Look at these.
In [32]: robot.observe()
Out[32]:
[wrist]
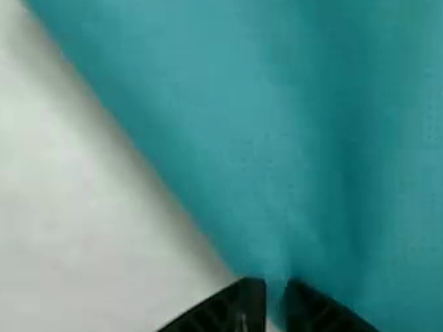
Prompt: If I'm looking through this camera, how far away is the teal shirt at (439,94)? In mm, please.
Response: 122 millimeters

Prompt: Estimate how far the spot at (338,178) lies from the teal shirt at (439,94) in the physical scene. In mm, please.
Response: 28 millimeters

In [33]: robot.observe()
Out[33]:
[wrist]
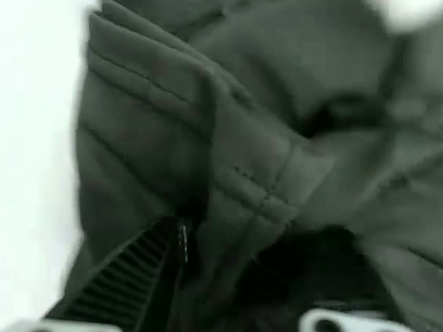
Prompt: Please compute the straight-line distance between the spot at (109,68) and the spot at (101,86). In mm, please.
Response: 9 millimeters

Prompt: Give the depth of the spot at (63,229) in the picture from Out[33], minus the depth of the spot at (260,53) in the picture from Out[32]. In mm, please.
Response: 45 millimeters

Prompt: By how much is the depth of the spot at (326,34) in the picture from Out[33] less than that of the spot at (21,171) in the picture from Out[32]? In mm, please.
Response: 27 millimeters

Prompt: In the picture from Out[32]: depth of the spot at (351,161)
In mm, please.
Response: 131 millimeters

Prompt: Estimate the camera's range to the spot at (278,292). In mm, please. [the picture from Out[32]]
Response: 136 millimeters

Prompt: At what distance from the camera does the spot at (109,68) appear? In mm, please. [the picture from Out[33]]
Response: 144 millimeters

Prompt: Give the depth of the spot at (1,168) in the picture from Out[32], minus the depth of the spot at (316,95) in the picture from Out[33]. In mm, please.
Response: 27 millimeters

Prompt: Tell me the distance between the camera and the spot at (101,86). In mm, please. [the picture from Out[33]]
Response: 149 millimeters

